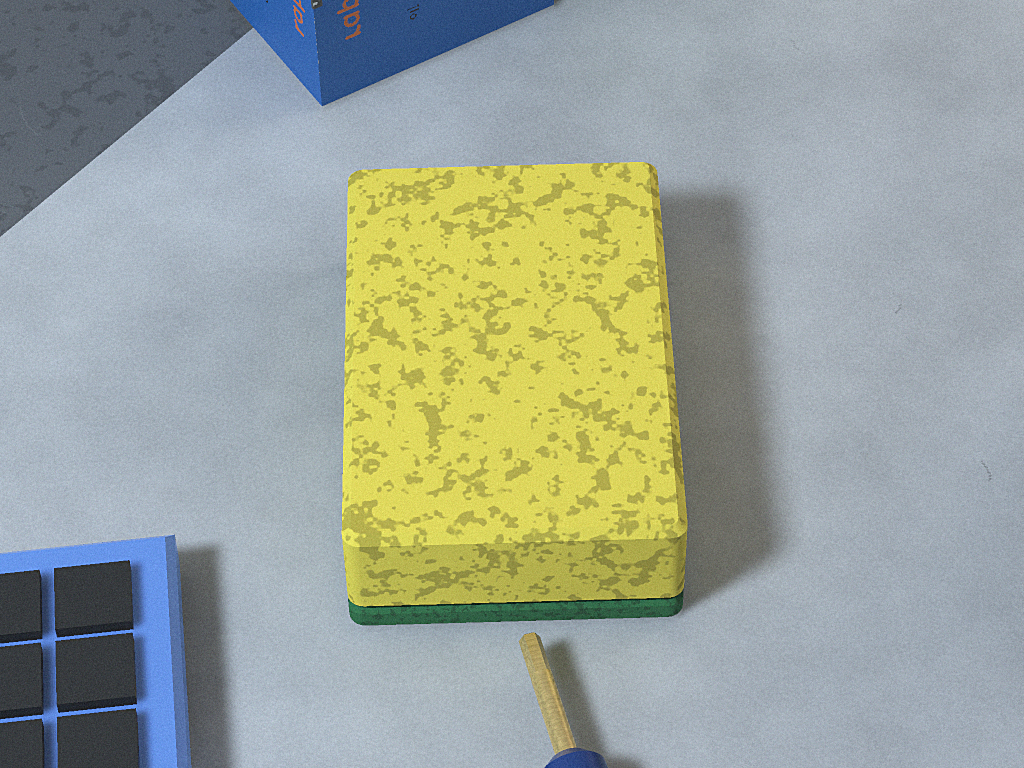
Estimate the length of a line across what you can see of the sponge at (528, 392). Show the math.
Physical size ≈ 7.2 cm
Edge pixels: (344, 398), (675, 389)
Size in pixels = √((675 - 344)² + (398 - 389)²) = 331 px
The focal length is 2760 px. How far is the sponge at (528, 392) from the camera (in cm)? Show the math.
Depth = focal length · physical size / size in pixels = 2760 · 7.2 / 331 = 60.0 cm
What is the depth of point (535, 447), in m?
0.587
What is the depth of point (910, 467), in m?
0.621
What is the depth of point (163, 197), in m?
0.680
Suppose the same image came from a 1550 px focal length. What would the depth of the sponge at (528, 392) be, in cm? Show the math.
Depth = focal length · physical size / size in pixels = 1550 · 7.2 / 331 = 33.7 cm
